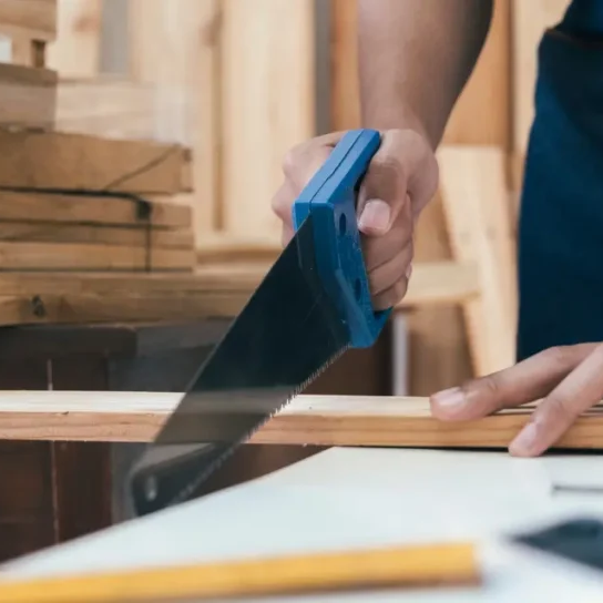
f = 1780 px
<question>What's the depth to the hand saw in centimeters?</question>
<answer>128 cm.</answer>
